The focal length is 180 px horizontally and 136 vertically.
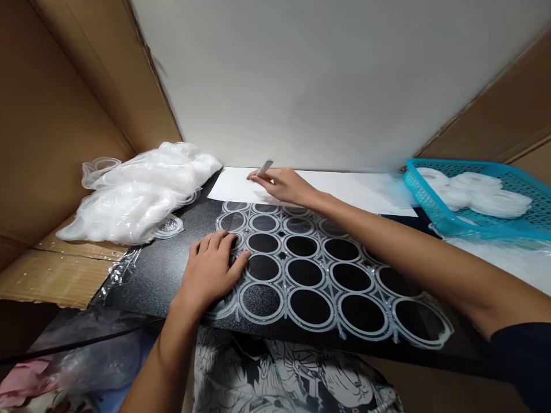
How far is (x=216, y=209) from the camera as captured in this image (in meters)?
0.413

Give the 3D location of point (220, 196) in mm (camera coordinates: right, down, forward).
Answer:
(-143, -36, 446)

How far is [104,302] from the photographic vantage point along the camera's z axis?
24.4cm

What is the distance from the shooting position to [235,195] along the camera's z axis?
17.99 inches

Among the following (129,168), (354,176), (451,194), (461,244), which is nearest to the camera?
(129,168)

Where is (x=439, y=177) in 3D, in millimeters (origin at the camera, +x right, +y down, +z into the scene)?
(377, -94, 517)

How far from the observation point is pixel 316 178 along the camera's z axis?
1.945 ft

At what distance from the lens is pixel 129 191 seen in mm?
320

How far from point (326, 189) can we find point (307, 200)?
260 millimetres

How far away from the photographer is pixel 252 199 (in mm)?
454

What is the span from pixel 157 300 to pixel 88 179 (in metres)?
0.383

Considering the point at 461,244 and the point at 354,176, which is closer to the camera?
the point at 461,244

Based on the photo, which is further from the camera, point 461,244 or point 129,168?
point 461,244

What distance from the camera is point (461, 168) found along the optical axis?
54.2cm

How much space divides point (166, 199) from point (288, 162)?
379 mm

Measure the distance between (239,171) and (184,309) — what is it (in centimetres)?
46.7

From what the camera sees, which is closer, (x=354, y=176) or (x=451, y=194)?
(x=451, y=194)

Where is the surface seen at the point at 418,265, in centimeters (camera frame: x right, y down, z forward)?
(15.8, 9.0, 25.0)

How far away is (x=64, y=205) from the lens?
0.299 metres

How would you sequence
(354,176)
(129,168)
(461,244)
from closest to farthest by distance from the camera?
(129,168), (461,244), (354,176)

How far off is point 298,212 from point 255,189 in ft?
0.464

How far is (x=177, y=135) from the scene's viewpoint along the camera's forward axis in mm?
436

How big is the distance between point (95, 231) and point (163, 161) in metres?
0.254
